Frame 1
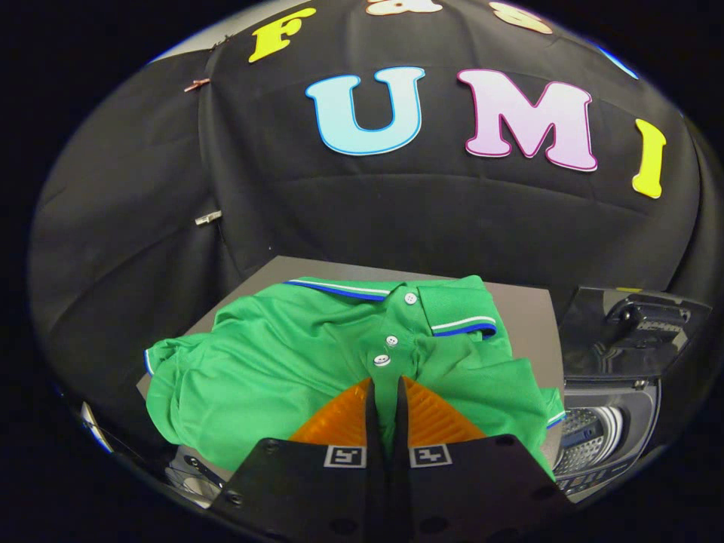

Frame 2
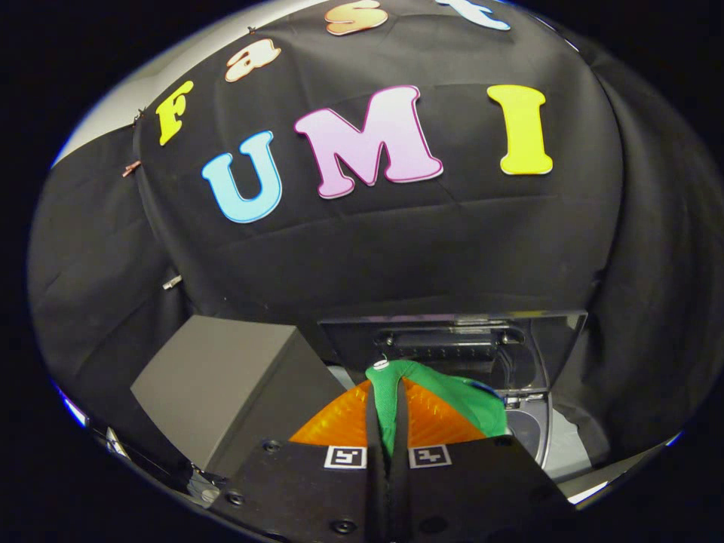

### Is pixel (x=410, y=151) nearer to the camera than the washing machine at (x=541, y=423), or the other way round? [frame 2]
It looks like the washing machine at (x=541, y=423) is nearer.

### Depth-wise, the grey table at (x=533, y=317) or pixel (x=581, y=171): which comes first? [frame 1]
The grey table at (x=533, y=317) is closer.

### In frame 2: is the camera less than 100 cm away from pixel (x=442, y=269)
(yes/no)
Yes.

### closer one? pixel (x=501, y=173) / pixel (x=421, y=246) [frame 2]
Pixel (x=501, y=173) is the nearer one.

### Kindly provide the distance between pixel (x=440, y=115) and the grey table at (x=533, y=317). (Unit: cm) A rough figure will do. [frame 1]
That's roughly 57 cm.

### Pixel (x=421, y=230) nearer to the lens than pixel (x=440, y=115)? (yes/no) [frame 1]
No.

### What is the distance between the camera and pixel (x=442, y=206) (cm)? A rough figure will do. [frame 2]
It's roughly 62 cm from the lens.

